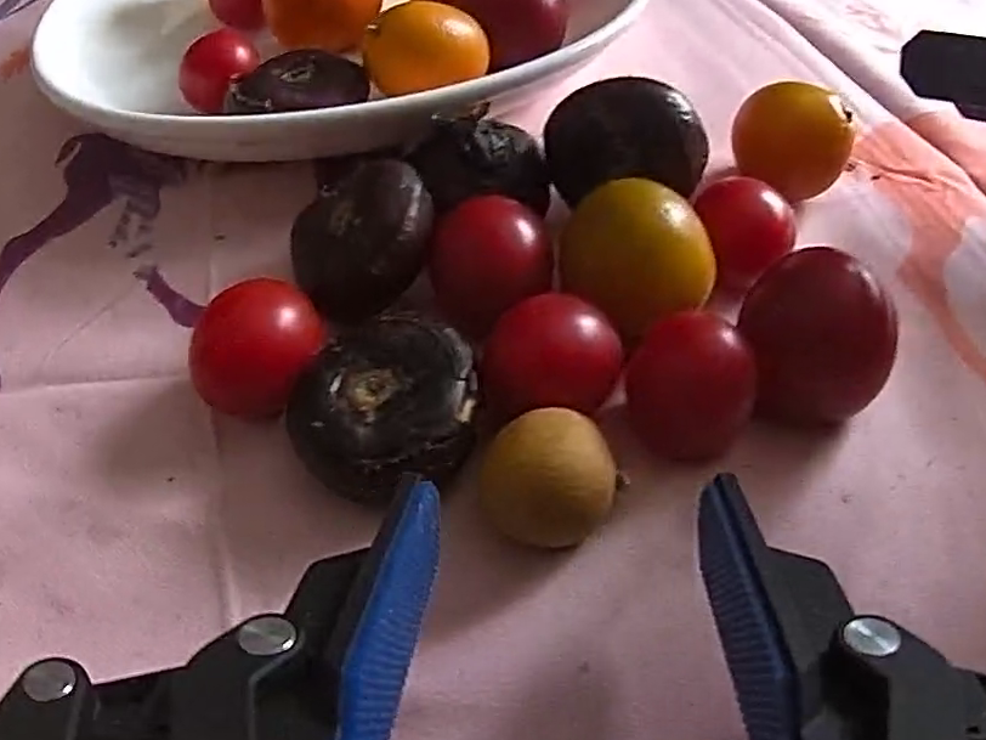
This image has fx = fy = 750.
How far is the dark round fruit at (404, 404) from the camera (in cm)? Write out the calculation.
Real size ≈ 4.0 cm
Edges: (291, 439), (477, 382)
Size in pixels = √((477 − 291)² + (439 − 382)²) = 195 px
Depth = focal length × real size / size in pixels = 750 × 4.0 / 195 = 15.4 cm
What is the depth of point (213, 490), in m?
0.149
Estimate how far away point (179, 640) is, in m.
0.124
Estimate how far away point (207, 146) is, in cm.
19.7
